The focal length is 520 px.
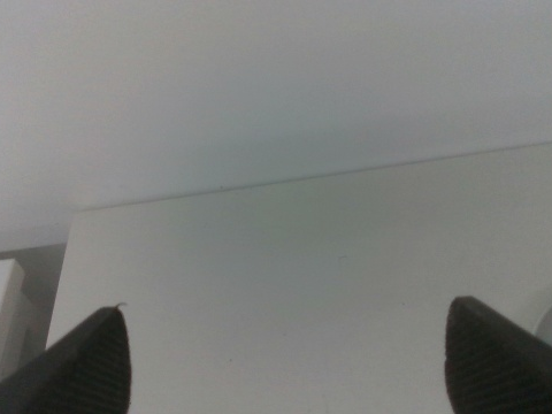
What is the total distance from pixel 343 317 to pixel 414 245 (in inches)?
4.44

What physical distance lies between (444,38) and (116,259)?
40.5 cm

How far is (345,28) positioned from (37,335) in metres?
0.46

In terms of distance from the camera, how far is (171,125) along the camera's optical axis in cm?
54.9

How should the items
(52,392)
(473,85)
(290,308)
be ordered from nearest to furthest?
(52,392) < (290,308) < (473,85)

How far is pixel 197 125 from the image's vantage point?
552 mm

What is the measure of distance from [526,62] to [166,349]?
0.46m

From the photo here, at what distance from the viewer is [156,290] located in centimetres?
53.2

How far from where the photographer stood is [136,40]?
483 millimetres

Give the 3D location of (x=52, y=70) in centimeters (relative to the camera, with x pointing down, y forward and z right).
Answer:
(-12.9, 49.2, -21.1)

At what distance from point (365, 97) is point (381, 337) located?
0.25 meters

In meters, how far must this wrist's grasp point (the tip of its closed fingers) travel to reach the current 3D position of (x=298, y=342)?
0.37

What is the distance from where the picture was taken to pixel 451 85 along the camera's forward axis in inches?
21.72

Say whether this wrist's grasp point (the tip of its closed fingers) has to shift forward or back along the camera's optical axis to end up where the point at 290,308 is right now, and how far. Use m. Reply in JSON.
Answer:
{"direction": "forward", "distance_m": 0.383}

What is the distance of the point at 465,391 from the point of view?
110 millimetres

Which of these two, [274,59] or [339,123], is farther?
[339,123]

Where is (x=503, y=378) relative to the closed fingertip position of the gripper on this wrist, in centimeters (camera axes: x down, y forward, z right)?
(0.0, -2.6, 3.8)

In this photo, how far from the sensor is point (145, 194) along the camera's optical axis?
24.24 inches

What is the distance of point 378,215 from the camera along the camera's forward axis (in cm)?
56.7

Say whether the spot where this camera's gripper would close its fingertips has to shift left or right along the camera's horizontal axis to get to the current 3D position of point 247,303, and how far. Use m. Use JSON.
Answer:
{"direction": "left", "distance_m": 0.030}

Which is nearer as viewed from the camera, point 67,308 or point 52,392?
point 52,392

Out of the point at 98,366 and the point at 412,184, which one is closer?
the point at 98,366

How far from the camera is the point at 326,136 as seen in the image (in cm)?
58.2

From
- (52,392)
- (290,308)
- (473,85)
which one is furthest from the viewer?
(473,85)

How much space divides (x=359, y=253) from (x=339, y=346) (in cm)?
10.7

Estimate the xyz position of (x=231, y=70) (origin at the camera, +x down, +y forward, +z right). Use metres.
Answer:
(-0.134, 0.513, -0.044)

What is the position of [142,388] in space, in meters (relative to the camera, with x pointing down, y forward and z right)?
(0.161, 0.462, -0.119)
